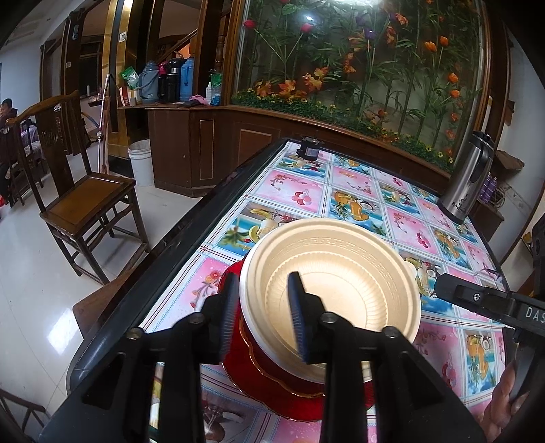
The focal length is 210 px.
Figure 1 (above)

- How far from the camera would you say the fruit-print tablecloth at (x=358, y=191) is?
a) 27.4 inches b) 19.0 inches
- b)
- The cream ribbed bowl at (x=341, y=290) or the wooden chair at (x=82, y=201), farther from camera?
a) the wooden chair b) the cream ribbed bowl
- a)
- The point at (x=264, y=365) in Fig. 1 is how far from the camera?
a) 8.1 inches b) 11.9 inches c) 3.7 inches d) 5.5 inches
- d)
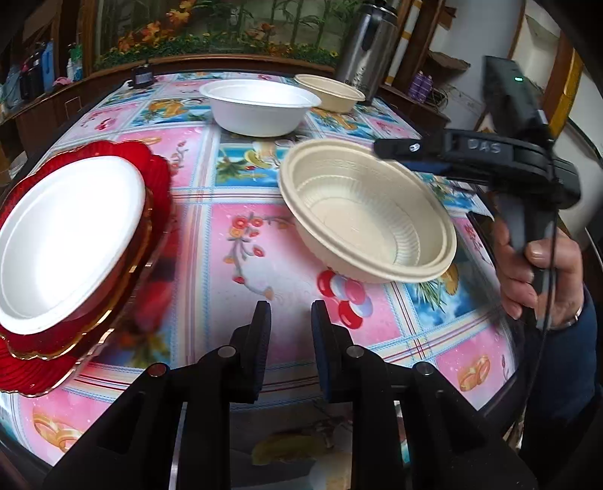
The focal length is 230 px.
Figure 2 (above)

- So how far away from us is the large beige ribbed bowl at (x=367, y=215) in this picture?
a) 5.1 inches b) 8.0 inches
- b)
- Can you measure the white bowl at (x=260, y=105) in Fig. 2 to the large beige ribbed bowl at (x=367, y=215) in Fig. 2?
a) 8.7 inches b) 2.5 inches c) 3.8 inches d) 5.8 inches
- d)
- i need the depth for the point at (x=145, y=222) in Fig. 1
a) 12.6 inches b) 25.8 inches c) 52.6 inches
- c)
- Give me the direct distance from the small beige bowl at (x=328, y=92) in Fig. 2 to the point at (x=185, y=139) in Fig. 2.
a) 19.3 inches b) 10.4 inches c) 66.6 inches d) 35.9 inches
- b)
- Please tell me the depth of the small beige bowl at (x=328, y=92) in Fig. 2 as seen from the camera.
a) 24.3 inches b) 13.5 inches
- b)
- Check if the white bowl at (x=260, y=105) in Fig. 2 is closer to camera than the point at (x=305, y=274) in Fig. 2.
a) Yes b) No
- b)
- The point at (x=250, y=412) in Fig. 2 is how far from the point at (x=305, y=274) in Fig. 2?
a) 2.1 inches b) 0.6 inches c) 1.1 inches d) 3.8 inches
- d)
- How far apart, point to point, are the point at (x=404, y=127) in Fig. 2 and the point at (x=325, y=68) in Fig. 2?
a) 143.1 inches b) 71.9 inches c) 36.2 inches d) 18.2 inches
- c)
